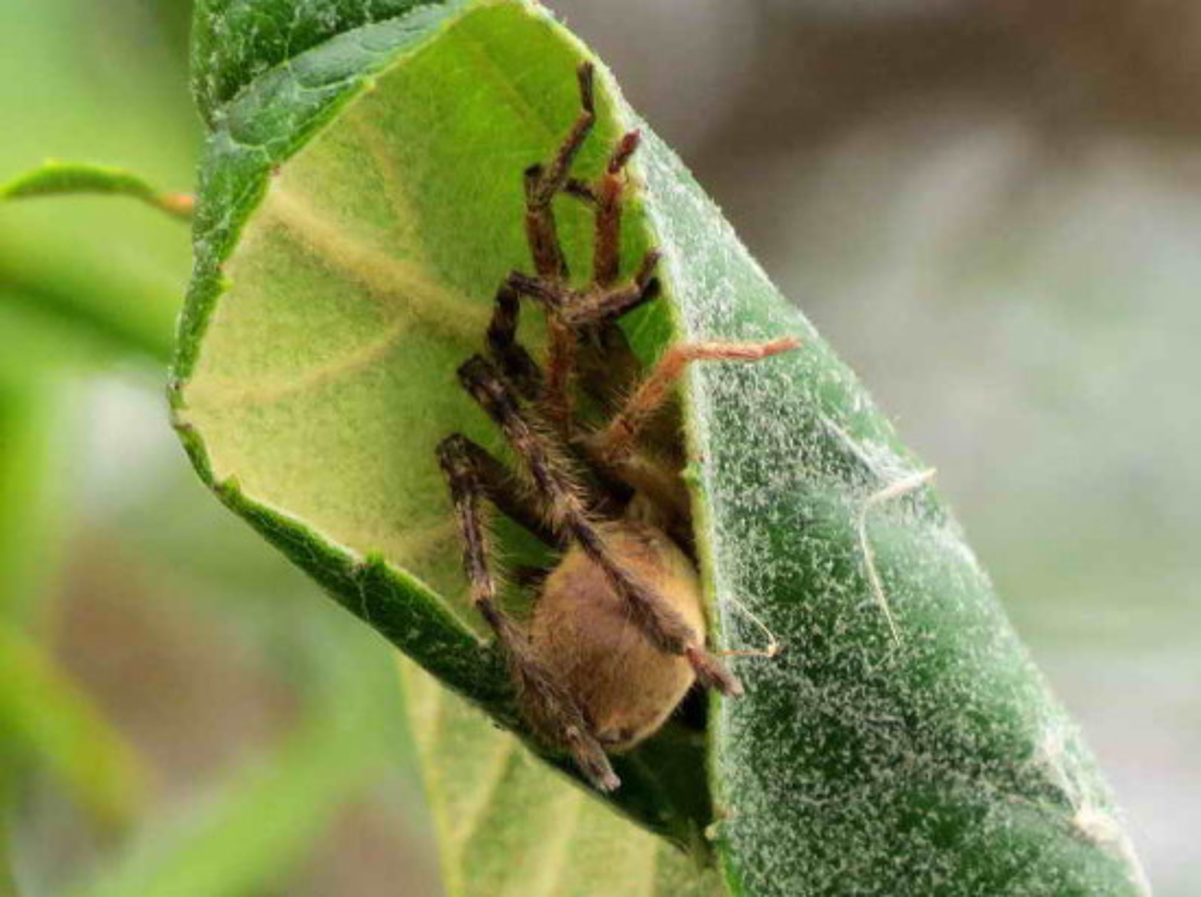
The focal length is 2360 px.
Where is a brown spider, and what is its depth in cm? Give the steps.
Position in the image: (588, 483)
Endpoints: (581, 70), (608, 784)
Apparent span = √((608 − 581)² + (784 − 70)²) = 715 px
Actual span ≈ 3.2 cm
Depth = focal length × actual span / apparent span = 2360 × 3.2 / 715 = 10.6 cm
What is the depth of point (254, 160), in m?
0.09
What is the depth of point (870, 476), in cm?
9.8
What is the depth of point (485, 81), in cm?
9.3
